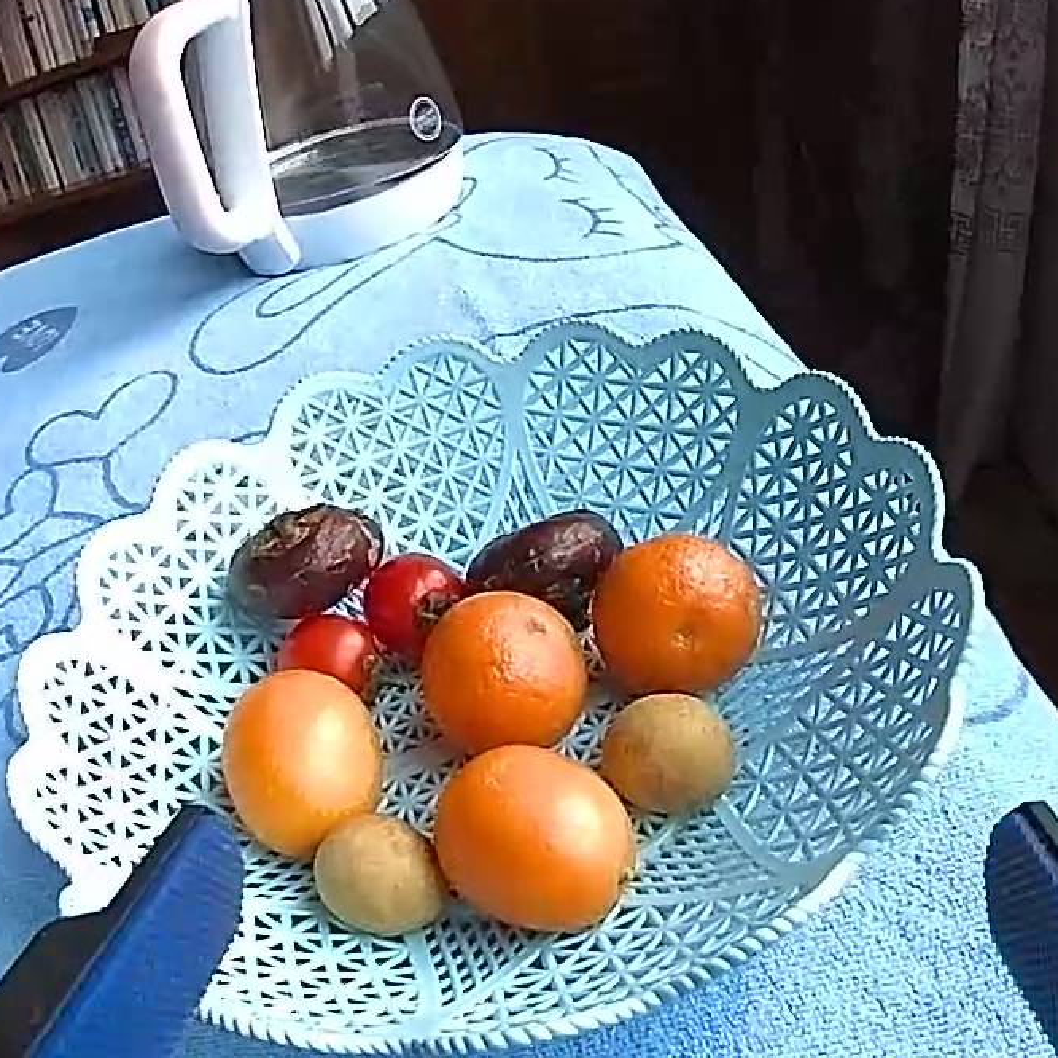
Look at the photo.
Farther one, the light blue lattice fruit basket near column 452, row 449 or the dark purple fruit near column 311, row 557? The light blue lattice fruit basket, I'd say.
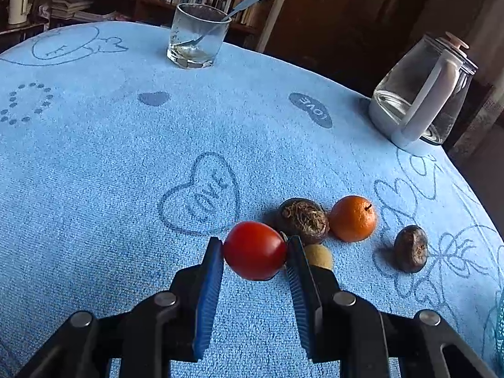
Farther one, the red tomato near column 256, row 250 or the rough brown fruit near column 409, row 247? The rough brown fruit, I'd say.
